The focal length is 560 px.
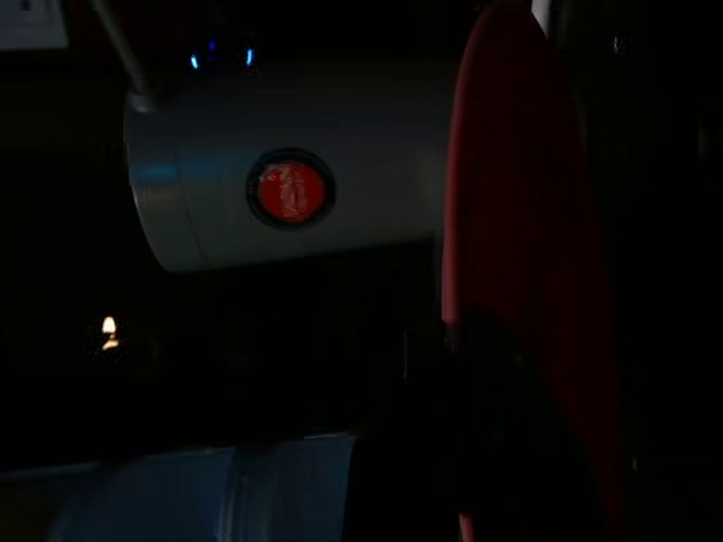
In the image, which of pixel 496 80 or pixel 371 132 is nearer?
pixel 496 80

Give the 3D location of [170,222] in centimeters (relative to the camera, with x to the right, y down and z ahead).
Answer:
(-10.7, -2.8, 31.6)

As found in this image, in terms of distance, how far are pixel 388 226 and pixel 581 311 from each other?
0.158m

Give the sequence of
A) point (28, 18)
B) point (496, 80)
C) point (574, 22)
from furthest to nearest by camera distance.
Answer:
point (28, 18) → point (574, 22) → point (496, 80)

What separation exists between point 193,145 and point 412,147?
11.8 cm

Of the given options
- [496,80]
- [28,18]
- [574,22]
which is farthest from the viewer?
[28,18]

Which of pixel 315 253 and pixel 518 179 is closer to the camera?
pixel 518 179

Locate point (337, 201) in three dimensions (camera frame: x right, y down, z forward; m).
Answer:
(-0.013, -0.040, 0.321)

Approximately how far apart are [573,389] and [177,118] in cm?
23.5

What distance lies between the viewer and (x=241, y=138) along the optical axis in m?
0.297

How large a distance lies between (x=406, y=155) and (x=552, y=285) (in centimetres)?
14.3

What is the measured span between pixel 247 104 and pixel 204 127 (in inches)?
1.00

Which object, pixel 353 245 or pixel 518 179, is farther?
pixel 353 245

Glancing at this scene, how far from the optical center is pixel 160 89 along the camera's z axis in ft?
0.985

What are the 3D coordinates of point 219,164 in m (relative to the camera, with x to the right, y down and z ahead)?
(-0.076, -0.058, 0.301)

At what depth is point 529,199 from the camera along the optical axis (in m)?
0.182

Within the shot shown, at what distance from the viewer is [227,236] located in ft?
1.082

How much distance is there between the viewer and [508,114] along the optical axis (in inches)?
6.39

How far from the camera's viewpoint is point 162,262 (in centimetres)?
34.4

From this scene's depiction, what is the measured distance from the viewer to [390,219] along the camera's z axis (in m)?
0.339

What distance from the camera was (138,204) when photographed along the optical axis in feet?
1.006

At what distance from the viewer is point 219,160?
0.300 metres
